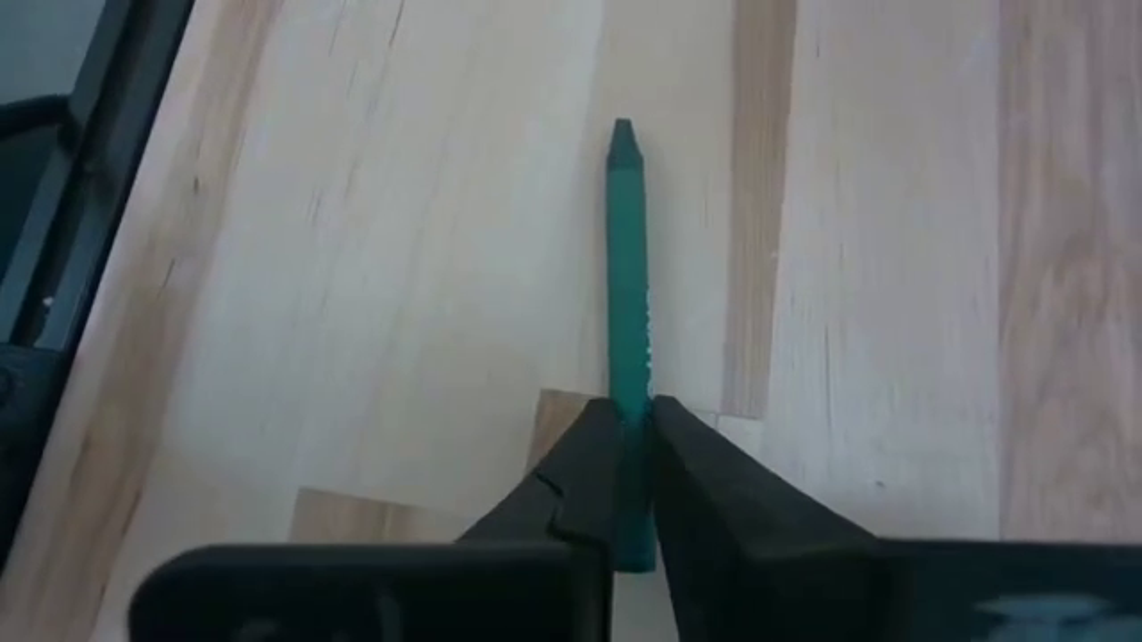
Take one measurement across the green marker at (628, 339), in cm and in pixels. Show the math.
True size ≈ 7.2 cm
Opposite edges: (624, 120), (633, 571)
Apparent size = √((633 − 624)² + (571 − 120)²) = 451 px
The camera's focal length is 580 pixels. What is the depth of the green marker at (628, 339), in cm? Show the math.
Distance = focal length × true size / apparent size = 580 × 7.2 / 451 = 9.3 cm
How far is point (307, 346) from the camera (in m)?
0.092
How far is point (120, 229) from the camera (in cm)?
9.6
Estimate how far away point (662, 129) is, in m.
0.099
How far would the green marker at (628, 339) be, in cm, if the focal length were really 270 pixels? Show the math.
Distance = focal length × true size / apparent size = 270 × 7.2 / 451 = 4.3 cm
